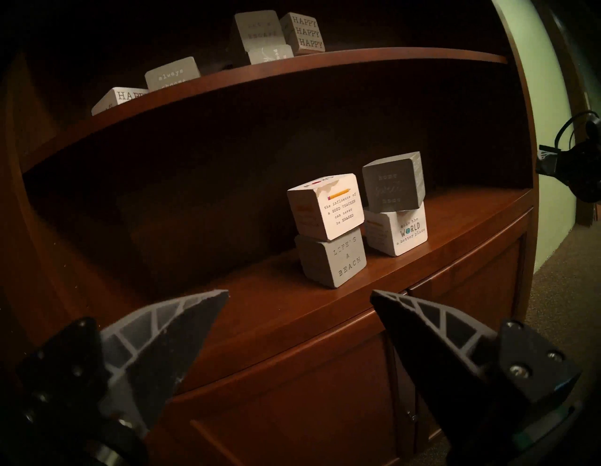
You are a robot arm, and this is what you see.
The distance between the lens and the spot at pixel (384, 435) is 17 in.
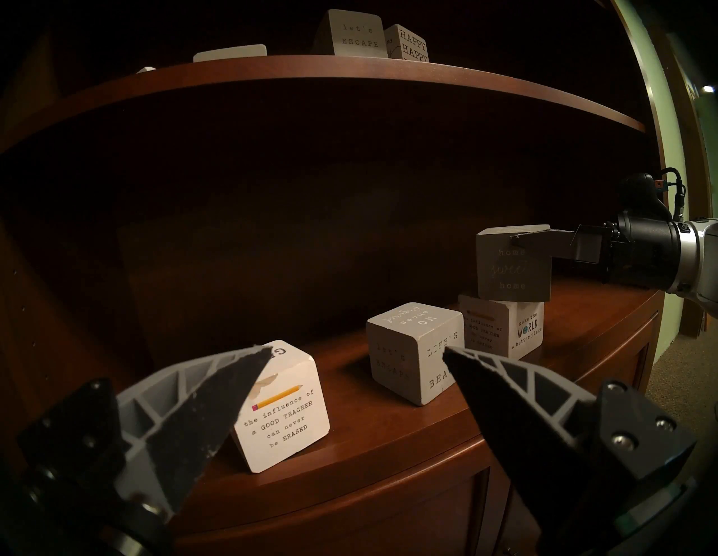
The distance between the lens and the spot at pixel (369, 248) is 20 in.
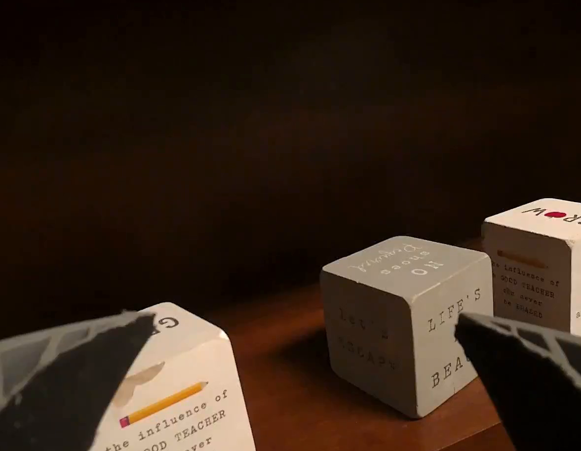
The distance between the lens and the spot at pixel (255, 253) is 20 in.
